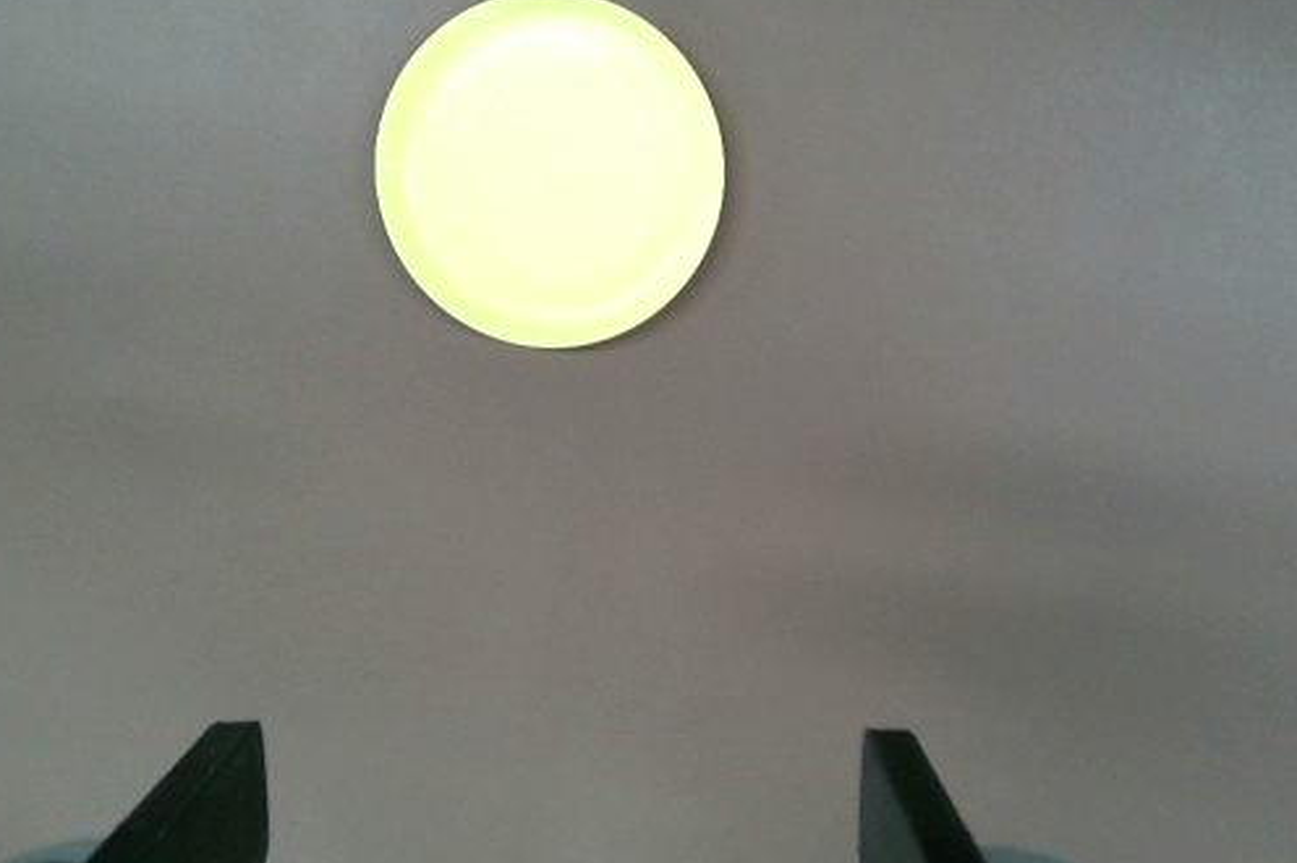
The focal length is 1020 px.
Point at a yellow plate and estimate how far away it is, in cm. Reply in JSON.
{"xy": [550, 168], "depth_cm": 54.6}
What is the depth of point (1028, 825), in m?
0.605
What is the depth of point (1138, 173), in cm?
53.2
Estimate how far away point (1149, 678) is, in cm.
58.4
